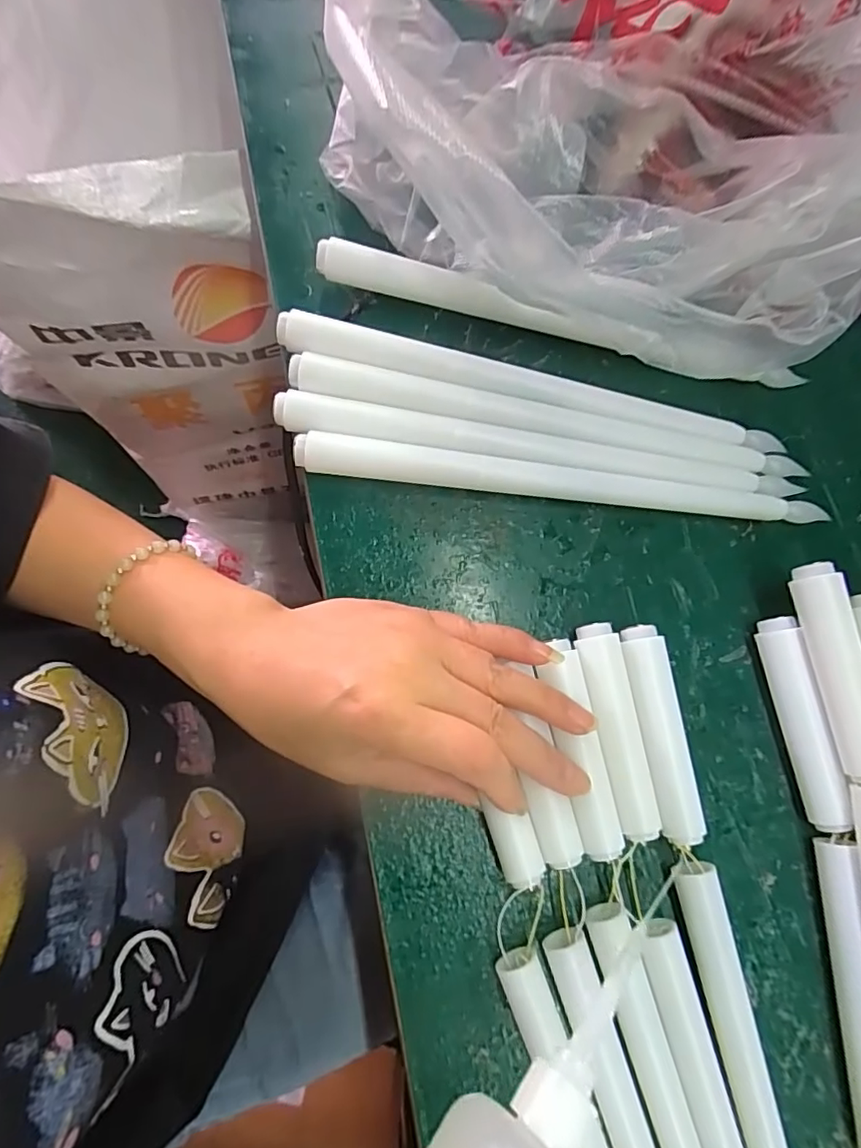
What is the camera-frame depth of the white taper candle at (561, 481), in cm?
26.5
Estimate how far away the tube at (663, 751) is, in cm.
23.6
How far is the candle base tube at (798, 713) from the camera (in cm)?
23.7
